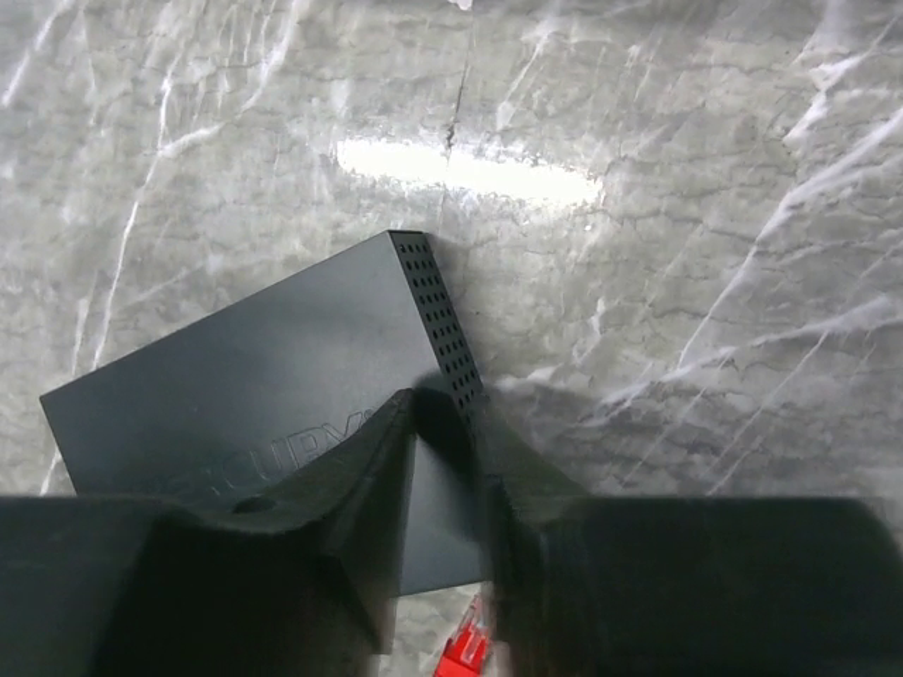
Suppose the picture is spun 180°: on which side of the switch does the red plug land, left or right? Format: JSON -> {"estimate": "left"}
Which of the red plug or the switch does not have the other one to its right, from the camera's view? Format: JSON -> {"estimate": "the red plug"}
Sweeping upward from the bottom border of the picture, would the switch be reached before the red plug? Format: JSON -> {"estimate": "no"}
If this image were a map with north pointing down, which of the red plug or the switch would lie further north? Format: JSON -> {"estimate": "the red plug"}
